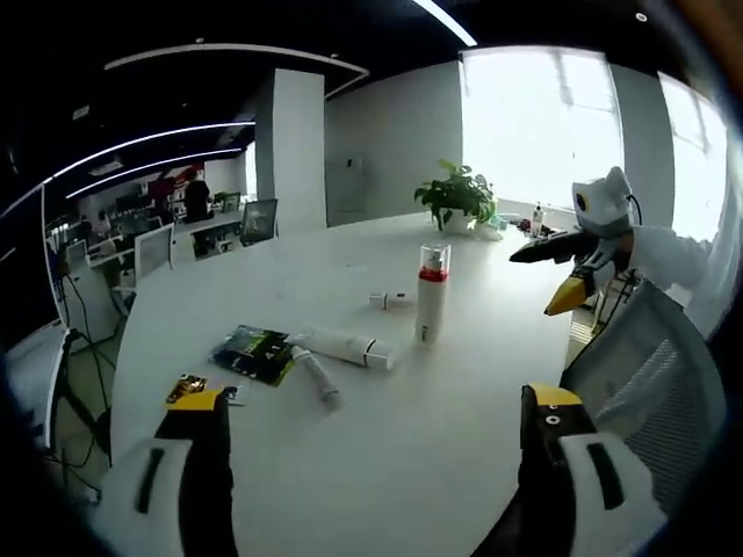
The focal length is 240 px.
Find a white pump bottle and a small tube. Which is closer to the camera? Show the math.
White pump bottle: at (432, 290), depth ≈ 33.4 cm
Small tube: at (391, 301), depth ≈ 48.3 cm
Depths: 33.4 < 48.3
Closer: white pump bottle
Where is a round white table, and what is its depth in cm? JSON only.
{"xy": [383, 463], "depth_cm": 19.8}
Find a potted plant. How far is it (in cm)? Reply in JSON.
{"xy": [459, 195], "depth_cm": 101.7}
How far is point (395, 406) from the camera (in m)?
0.271
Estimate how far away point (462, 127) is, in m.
2.210
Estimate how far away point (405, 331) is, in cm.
42.3
